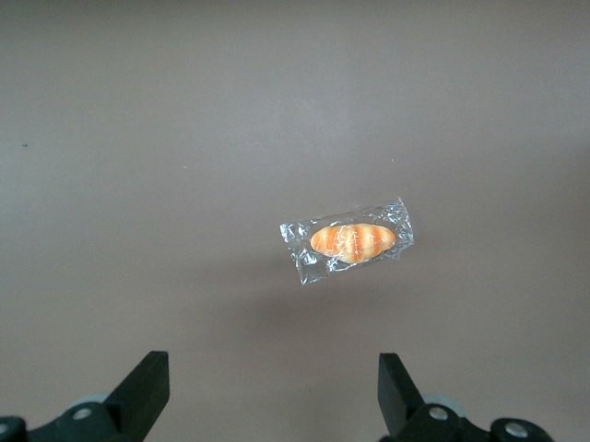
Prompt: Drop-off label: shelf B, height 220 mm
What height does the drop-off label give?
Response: 220 mm

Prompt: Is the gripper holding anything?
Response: No, the gripper is open and isn't holding anything.

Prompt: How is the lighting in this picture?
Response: The lighting is soft and somewhat dim, with faint shadows on the surface.

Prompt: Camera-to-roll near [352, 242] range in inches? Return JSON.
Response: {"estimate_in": 22.0}

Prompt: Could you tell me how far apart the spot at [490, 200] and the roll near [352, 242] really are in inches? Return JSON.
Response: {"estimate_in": 9.1}

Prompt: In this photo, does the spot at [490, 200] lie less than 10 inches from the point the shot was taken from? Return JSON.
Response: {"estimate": false}

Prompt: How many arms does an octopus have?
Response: Eight

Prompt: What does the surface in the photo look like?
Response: It is a plain, smooth, grey-brown surface.

